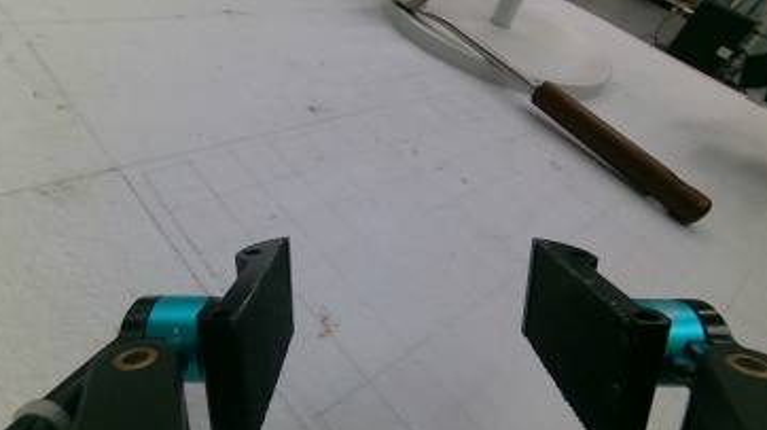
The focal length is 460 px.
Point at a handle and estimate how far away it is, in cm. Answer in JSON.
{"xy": [689, 204], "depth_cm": 26.2}
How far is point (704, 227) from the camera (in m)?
0.278
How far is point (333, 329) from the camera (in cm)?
15.8
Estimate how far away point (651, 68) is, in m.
0.498
